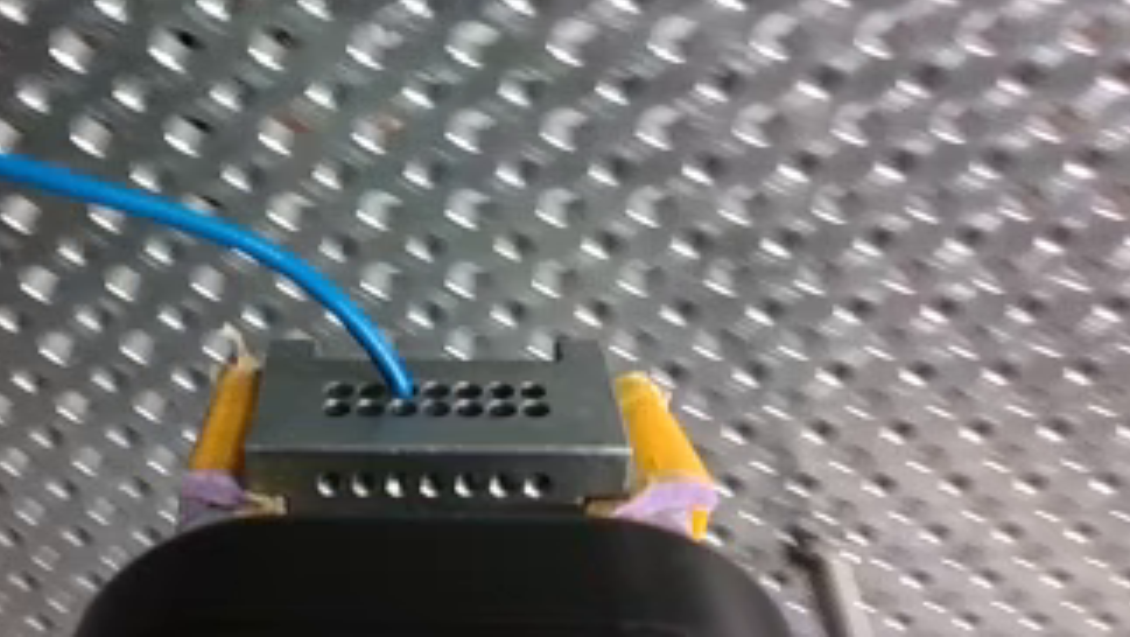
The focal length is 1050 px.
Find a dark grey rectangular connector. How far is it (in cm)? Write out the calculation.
Pixel: (505, 439)
Edges: (253, 428), (620, 424)
Size in the image = sqrt((620 - 253)**2 + (428 - 424)**2) = 367 px
Physical size ~ 3.9 cm
Distance = focal length * physical size / size in the image = 1050 * 3.9 / 367 = 11.2 cm
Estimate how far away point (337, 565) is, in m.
0.079
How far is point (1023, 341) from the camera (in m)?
0.252
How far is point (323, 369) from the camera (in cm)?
12.2
